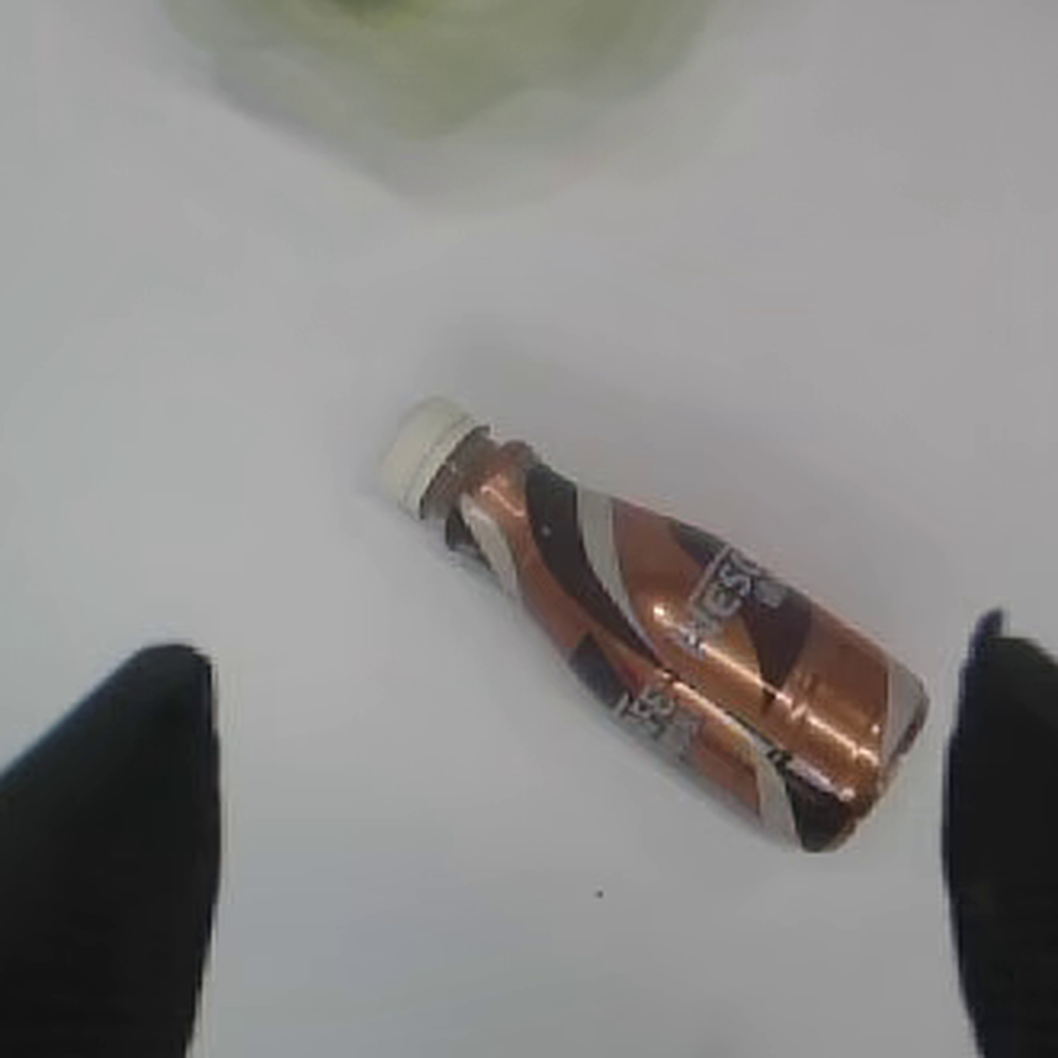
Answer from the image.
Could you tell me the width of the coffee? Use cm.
5.3 cm.

